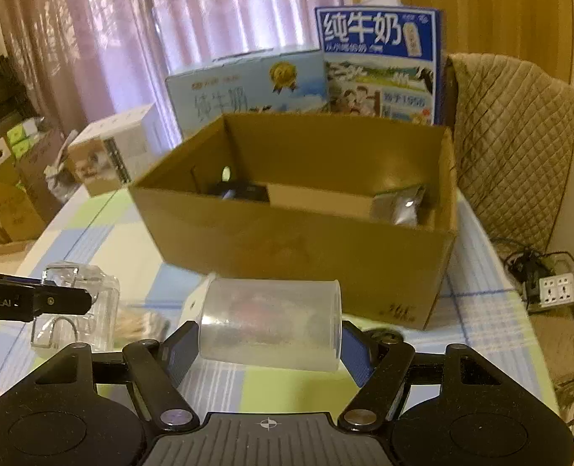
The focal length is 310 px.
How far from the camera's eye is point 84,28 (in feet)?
3.63

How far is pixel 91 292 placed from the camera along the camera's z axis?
19.9cm

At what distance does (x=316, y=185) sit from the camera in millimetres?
489

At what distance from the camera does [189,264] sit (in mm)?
378

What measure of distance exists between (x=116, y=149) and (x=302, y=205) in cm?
38.9

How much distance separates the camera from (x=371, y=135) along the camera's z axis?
39.5 centimetres

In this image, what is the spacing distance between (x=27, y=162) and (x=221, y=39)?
100.9cm

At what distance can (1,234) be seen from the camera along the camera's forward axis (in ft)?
3.27

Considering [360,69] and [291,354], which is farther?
[360,69]

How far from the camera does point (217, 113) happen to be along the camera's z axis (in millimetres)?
525

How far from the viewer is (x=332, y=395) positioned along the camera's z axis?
250 millimetres

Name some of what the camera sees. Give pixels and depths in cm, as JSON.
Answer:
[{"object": "translucent plastic cup", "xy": [271, 324], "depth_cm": 13.3}]

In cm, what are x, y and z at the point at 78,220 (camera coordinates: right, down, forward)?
(-42.2, -3.2, 53.8)

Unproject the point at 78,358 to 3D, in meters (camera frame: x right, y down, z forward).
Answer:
(-0.058, 0.035, 0.068)

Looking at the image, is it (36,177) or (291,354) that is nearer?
(291,354)

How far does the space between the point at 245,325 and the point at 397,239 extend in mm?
140

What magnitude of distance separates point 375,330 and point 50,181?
1.26 metres

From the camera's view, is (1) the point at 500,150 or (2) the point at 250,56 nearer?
(2) the point at 250,56
